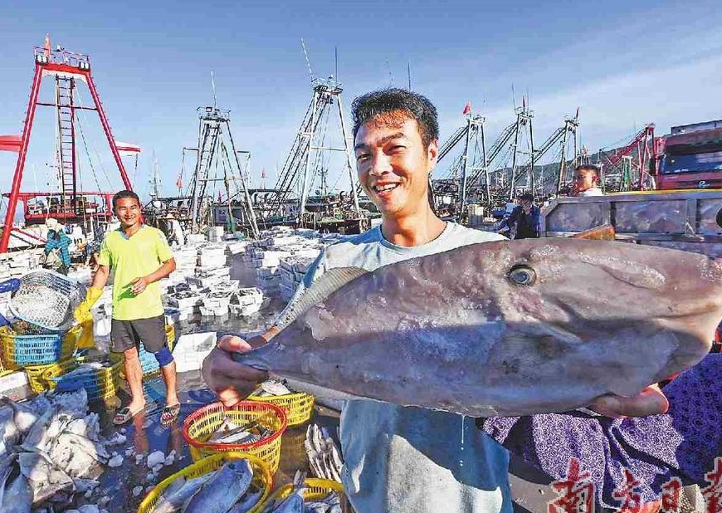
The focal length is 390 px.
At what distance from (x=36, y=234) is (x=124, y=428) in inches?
812

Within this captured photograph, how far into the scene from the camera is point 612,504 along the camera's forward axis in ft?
7.36

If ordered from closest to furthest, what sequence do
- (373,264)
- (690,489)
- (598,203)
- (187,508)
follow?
1. (373,264)
2. (690,489)
3. (187,508)
4. (598,203)

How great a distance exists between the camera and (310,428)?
4004 mm

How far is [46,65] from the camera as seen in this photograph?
15.6 m

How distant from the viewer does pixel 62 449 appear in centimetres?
346

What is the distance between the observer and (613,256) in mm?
1214

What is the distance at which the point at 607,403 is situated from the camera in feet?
4.05

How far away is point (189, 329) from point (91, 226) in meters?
19.9

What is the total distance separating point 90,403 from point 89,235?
2099 centimetres

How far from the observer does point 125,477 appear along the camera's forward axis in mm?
3523

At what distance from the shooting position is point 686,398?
7.79 feet

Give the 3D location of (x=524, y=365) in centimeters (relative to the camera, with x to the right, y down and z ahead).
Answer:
(48, 32, 119)

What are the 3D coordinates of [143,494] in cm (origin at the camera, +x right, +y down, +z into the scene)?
(-192, 208, 334)

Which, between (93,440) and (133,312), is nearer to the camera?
(93,440)

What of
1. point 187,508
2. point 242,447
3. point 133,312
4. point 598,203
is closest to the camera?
point 187,508

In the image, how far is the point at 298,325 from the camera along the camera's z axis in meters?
1.44

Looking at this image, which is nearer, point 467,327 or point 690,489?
point 467,327

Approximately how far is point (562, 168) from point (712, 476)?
37402 millimetres

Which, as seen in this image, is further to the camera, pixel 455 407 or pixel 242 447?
pixel 242 447

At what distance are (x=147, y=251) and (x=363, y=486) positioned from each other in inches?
159

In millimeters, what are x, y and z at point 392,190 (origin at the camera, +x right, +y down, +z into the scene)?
(133, -285, 1692)

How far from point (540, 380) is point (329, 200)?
30.8 meters
